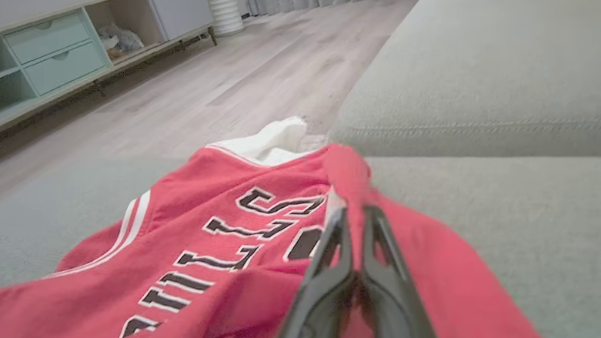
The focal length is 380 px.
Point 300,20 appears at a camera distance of 3.15 metres.
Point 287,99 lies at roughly 1.62 metres from the camera.
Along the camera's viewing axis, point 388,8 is 2.80 metres out.
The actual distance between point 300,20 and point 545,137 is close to 3.00 metres.
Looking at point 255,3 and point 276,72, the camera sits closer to point 276,72.
